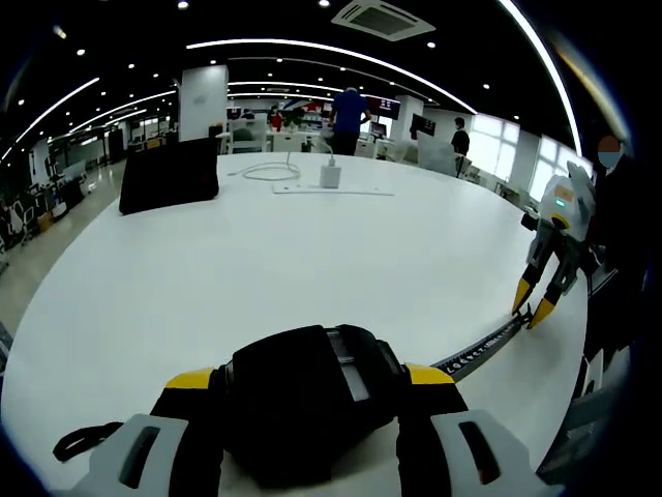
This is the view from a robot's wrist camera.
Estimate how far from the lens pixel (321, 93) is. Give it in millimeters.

It's about 4727 mm away.

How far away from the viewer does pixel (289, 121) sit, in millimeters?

The depth is 3150 mm.

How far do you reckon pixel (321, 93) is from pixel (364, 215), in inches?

Best guess: 246.8 in.

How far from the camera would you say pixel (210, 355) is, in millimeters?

Close to 140 mm.

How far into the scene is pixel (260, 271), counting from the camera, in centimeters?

Approximately 22.5 cm.

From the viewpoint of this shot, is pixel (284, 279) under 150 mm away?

nope

